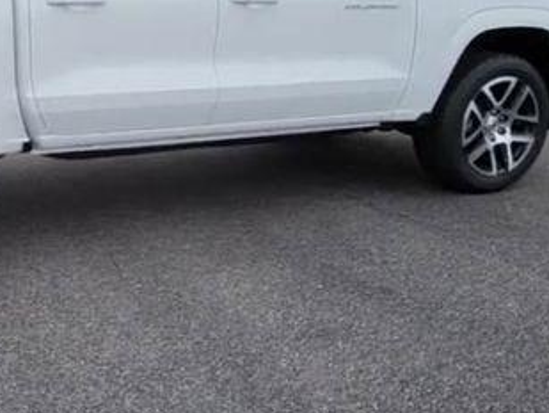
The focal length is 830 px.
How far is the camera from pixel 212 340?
3220mm

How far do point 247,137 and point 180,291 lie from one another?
108 centimetres

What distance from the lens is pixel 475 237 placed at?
4550mm

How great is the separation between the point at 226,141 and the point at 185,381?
1.68 metres

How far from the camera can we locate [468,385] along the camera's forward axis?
10.1 feet

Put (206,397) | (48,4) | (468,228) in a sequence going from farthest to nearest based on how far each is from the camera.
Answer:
(468,228)
(48,4)
(206,397)

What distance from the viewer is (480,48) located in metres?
5.25

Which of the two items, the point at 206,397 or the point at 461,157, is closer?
the point at 206,397

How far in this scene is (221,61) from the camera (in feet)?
13.6

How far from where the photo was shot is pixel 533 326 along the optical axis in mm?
3575

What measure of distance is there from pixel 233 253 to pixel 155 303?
2.30 feet

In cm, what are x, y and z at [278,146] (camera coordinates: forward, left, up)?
(629, 1, 45)

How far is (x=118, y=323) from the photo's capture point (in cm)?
330

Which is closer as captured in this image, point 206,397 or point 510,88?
point 206,397

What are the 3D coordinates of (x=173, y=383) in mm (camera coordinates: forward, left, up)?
(2889, 357, -592)

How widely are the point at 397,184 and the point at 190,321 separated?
2412 mm

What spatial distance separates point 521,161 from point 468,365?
249 cm

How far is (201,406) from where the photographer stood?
109 inches

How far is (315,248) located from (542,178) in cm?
213

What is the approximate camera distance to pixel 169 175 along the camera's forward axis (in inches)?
213

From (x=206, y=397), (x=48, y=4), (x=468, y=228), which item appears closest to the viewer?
(x=206, y=397)

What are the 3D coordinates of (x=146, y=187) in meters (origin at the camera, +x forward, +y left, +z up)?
(5.11, 0.80, 0.11)

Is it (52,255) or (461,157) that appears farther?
(461,157)
